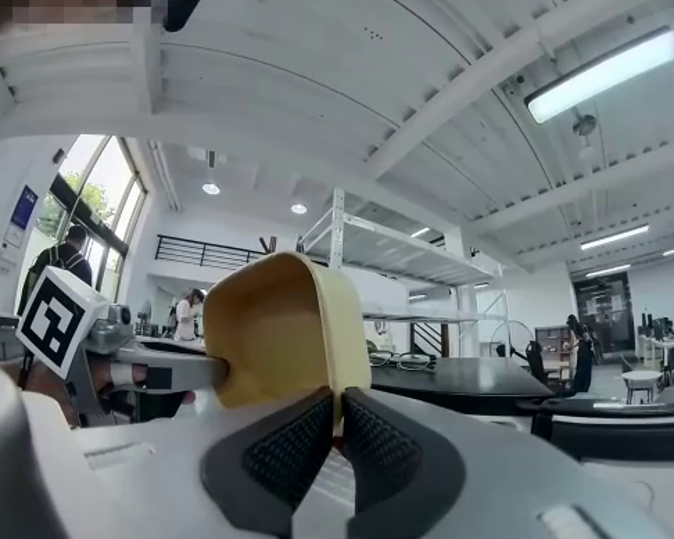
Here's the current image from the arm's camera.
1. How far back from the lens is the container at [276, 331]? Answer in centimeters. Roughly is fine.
17 centimeters
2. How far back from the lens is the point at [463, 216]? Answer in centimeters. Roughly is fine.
264 centimeters
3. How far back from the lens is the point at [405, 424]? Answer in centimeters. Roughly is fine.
6 centimeters
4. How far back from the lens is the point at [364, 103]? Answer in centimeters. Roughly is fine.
135 centimeters
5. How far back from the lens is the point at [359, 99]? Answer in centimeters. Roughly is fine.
132 centimeters
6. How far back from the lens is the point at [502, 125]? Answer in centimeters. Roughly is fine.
126 centimeters
